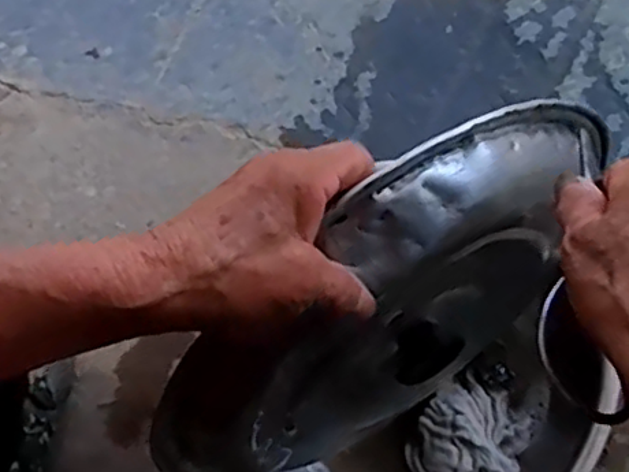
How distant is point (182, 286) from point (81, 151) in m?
0.540

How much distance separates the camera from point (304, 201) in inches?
13.16

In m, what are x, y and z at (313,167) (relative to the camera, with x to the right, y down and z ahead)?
(0.000, -0.030, 0.337)

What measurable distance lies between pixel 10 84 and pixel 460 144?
1.993 ft

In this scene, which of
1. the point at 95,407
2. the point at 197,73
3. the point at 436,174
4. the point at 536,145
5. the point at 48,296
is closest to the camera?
the point at 48,296

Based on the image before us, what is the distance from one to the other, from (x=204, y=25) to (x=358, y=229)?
0.557 meters

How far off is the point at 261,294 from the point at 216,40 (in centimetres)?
58.1

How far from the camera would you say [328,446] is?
1.808 ft

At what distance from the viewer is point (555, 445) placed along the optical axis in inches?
23.37

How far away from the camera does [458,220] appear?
0.390m

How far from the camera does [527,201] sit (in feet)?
1.406

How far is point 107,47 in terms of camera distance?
33.49 inches

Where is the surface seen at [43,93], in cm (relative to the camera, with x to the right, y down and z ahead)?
(-28.0, -14.7, 82.1)

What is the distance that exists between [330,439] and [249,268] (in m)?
0.268

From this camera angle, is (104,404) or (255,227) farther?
(104,404)

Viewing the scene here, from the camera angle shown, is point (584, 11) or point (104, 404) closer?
point (104, 404)

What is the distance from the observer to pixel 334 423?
1.715ft

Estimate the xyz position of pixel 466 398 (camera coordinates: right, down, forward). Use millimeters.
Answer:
(125, 134, 623)

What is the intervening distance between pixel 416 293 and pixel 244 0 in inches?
21.24

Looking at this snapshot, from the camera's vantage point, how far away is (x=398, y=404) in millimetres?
552

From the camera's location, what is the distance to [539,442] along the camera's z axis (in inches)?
24.09

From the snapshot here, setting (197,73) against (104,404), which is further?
(197,73)

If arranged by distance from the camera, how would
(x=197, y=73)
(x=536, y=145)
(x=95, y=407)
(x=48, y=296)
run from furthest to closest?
(x=197, y=73), (x=95, y=407), (x=536, y=145), (x=48, y=296)
